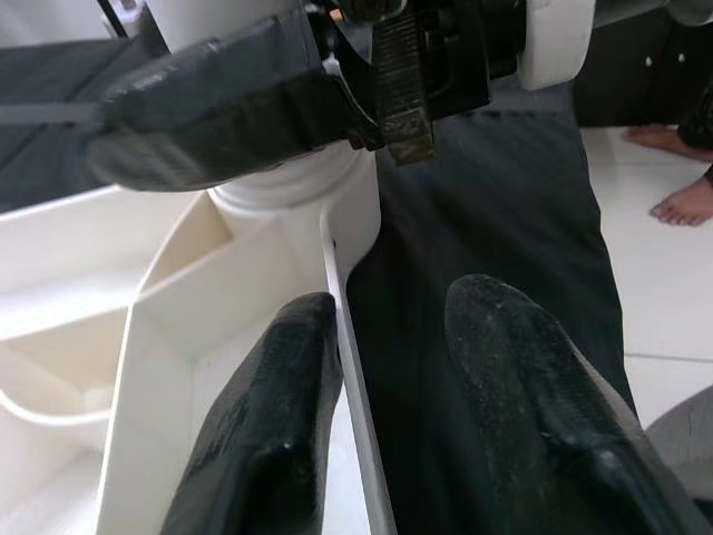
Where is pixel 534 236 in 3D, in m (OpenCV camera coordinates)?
(0.062, -0.009, 0.170)

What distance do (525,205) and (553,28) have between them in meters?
0.098

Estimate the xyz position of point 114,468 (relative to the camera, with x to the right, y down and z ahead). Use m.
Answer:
(-0.060, 0.049, 0.104)

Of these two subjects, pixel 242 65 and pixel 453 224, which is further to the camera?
pixel 453 224

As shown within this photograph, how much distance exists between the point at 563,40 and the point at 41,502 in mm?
188

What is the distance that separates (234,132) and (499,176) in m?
0.135

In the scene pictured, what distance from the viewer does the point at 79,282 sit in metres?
0.183

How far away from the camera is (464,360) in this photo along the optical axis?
82mm

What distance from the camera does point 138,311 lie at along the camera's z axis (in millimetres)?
150

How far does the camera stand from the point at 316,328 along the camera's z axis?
0.074 m

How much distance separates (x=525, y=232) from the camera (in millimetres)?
172

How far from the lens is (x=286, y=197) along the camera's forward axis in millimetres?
142

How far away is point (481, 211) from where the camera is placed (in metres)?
0.180

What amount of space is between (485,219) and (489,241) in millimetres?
12

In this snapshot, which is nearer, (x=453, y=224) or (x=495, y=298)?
(x=495, y=298)

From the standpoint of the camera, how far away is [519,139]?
0.680 ft

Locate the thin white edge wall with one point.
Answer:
(365,447)

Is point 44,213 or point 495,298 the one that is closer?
point 495,298
